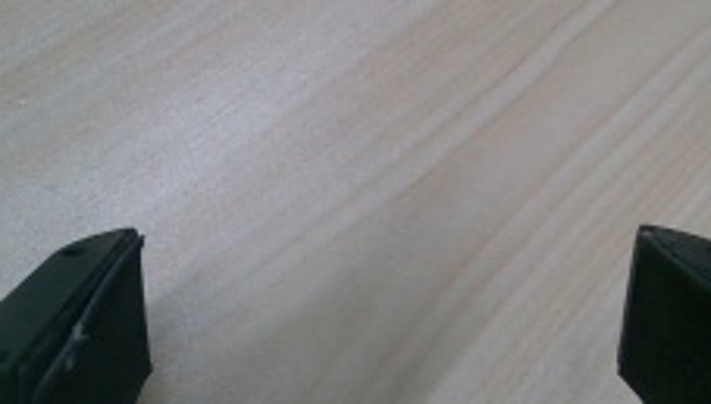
true distance the point at <239, 327> to the point at <189, 186> (mm): 28
the point at <114, 36> distance from lens (mm): 133
camera range gap the point at <189, 186> over the point at <662, 299> (mm): 38
viewer distance to the point at <549, 54> (mm): 162
line length the point at <668, 352> to the point at <114, 36> (mm): 112
est. distance the point at <405, 327> to the point at <549, 54> (mm): 76
camera proximity the point at <405, 327> vs the point at <668, 352>: point at <668, 352>
